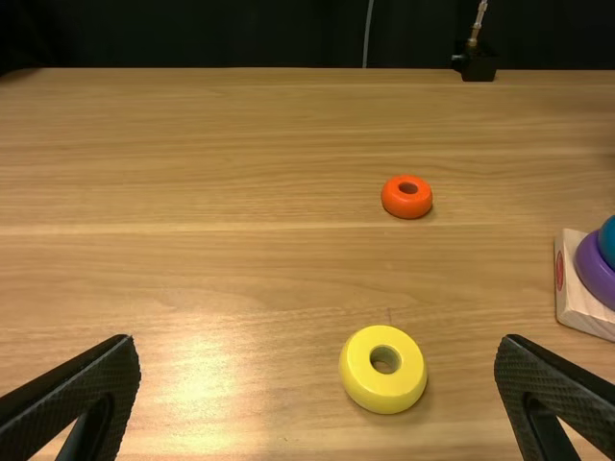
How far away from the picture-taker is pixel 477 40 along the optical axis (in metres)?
0.554

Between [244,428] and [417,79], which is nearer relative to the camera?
[244,428]

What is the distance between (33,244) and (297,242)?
0.207 metres

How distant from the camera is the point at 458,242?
0.301m

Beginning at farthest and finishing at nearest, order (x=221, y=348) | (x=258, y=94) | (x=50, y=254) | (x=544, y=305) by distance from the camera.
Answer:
(x=258, y=94)
(x=50, y=254)
(x=544, y=305)
(x=221, y=348)

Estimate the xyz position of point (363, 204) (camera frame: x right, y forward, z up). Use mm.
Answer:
(47, 334, 22)

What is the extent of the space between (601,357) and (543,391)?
219mm

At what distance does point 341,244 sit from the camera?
29.7cm

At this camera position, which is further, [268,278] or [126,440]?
[268,278]

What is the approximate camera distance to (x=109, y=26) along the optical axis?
554mm

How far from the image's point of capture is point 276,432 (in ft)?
0.641

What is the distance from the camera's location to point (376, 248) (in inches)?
11.61

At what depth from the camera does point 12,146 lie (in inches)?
15.59

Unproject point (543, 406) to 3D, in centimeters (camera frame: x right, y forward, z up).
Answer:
(4.2, 6.7, -3.2)

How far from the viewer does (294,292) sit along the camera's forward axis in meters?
0.263

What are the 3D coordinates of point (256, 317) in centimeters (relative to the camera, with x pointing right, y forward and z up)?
(-3.6, 24.7, -5.8)

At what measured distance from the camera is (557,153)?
1.325 ft

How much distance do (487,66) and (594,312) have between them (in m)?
0.422

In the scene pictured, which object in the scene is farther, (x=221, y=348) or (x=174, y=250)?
(x=174, y=250)

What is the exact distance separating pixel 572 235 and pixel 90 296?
0.351 m

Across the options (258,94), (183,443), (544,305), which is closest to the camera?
(183,443)

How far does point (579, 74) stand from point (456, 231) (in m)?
0.460

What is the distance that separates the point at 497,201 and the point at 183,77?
449 millimetres
